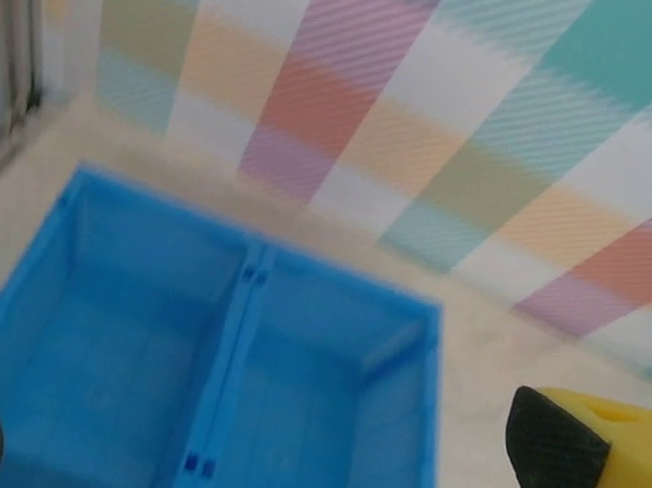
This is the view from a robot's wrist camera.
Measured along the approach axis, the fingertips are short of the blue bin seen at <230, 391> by 7.2 inches.
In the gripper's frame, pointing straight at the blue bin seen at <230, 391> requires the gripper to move down.
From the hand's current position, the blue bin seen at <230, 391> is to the left.
